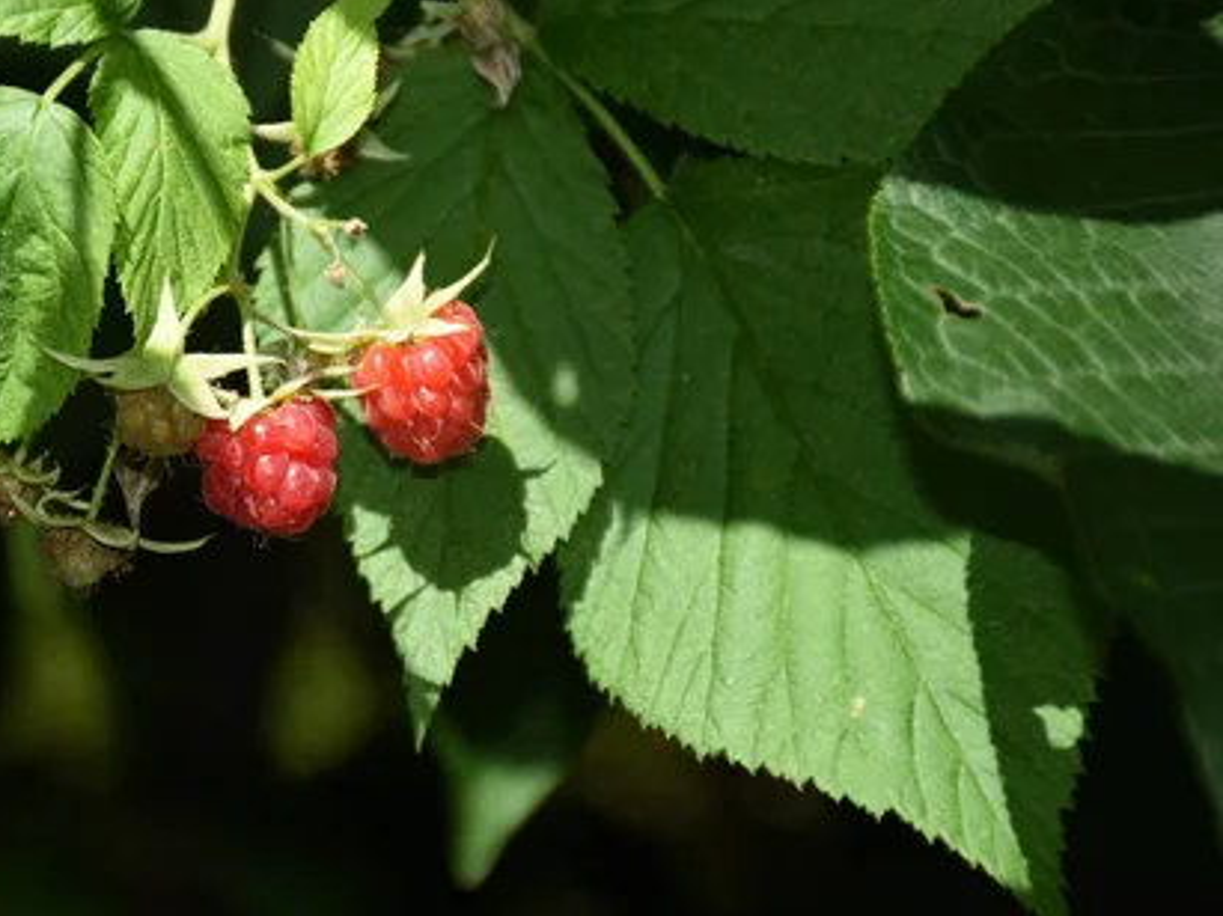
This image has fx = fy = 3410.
How far would I have to move to get from the green leaf at (816, 542) to the red raspberry at (429, 391) in a straight line?
Options: 0.03 m | 0.06 m
0.06 m
